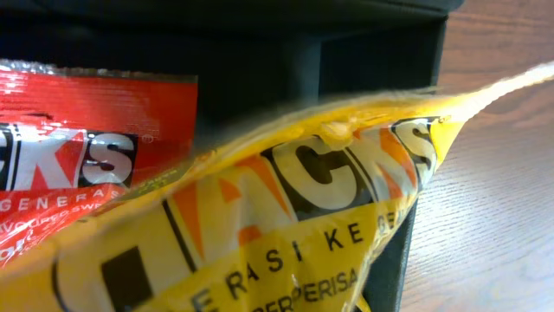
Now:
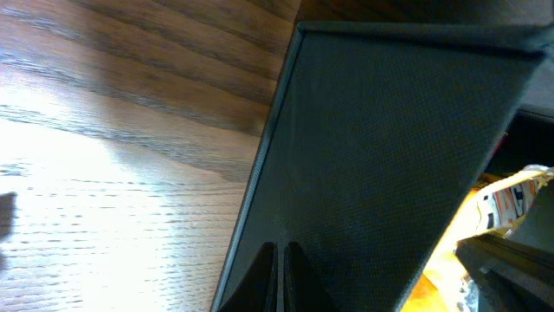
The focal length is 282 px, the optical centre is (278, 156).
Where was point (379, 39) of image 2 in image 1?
moved
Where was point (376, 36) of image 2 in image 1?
moved
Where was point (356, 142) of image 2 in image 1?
out of view
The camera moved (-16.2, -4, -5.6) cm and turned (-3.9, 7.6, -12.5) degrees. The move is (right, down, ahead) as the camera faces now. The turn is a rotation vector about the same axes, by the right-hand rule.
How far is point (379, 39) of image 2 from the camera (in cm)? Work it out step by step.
In image 1: it moved, so can't triangulate
Depth by eye ≈ 7.6 cm
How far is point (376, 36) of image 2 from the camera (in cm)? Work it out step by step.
In image 1: it moved, so can't triangulate
Depth by eye ≈ 7.7 cm
